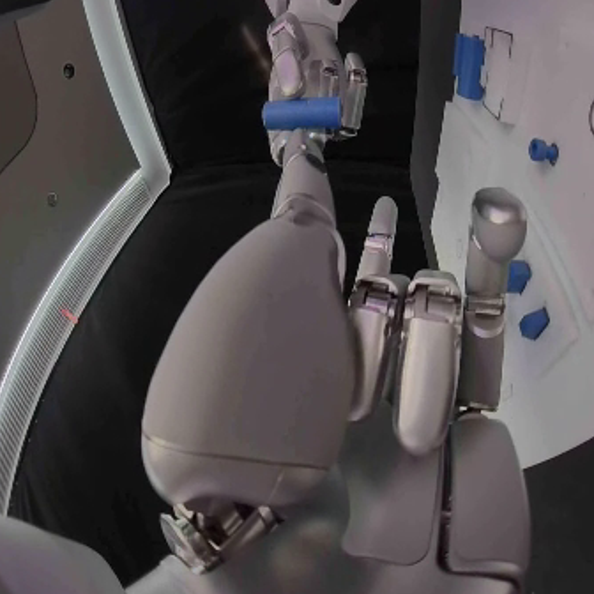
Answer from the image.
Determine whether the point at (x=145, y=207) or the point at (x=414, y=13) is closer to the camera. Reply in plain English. The closer one is the point at (x=414, y=13).
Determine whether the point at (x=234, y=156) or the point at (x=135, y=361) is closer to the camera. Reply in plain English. The closer one is the point at (x=135, y=361).
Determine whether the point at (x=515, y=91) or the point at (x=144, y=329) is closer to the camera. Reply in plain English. The closer one is the point at (x=515, y=91).
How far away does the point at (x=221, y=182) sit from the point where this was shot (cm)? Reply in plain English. 129.2 centimetres from the camera.
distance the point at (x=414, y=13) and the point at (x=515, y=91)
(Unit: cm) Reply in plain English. That's roughly 86.1 centimetres.
